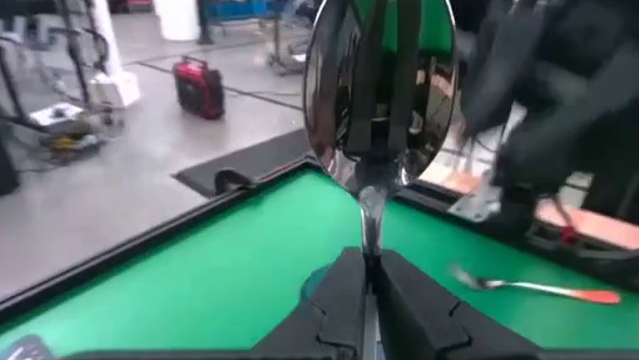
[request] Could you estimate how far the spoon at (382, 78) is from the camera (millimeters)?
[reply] 100
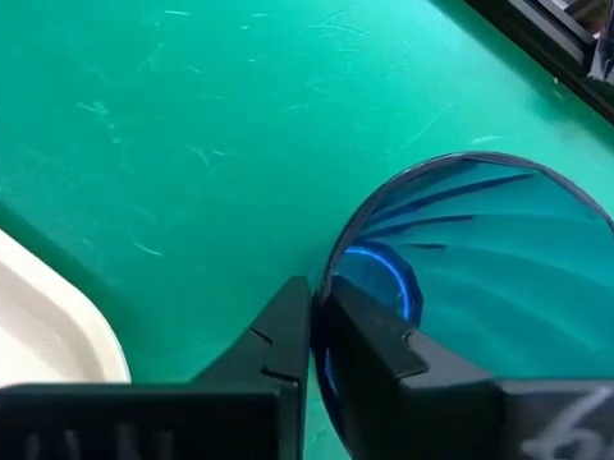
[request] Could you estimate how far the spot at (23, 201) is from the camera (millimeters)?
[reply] 180
